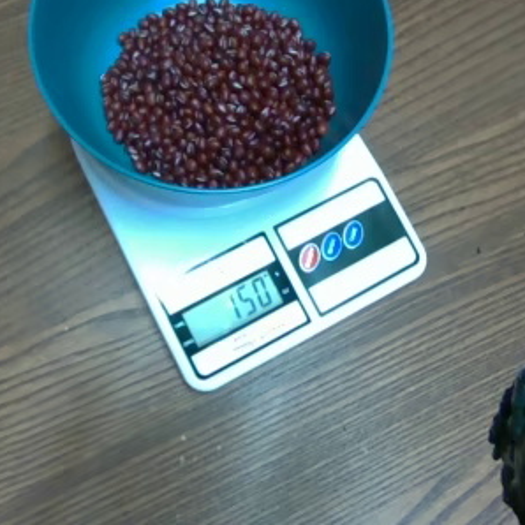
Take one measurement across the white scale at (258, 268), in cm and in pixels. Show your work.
Actual size ≈ 15.1 cm
Edge pixels: (134, 272), (369, 154)
Size in the image = √((369 − 134)² + (272 − 154)²) = 263 px
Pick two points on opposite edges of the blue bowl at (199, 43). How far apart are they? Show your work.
Actual size ≈ 16.8 cm
Edge pixels: (30, 43), (391, 43)
Size in the image = 391 − 30 = 361 px
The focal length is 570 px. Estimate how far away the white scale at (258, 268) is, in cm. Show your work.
Depth = focal length × actual size / size in the image = 570 × 15.1 / 263 = 32.7 cm
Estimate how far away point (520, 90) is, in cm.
38.3
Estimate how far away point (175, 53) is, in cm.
31.9
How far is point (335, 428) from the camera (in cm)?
31.4
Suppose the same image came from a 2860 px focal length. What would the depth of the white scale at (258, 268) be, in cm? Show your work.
Depth = focal length × actual size / size in the image = 2860 × 15.1 / 263 = 164.2 cm
